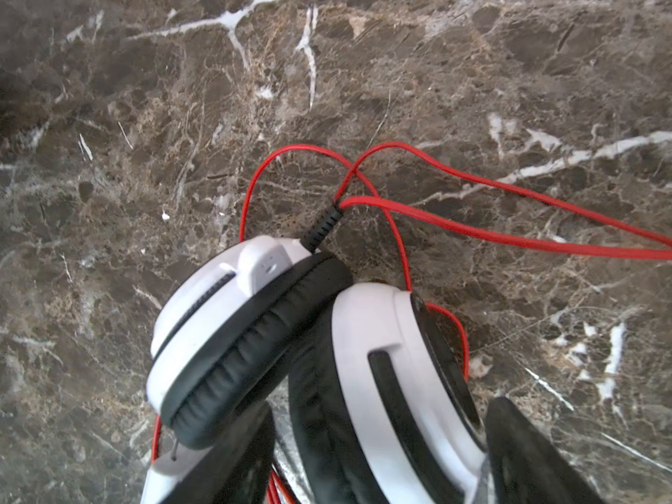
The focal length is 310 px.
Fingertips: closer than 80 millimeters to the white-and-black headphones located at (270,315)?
yes
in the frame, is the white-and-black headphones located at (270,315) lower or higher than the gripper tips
higher
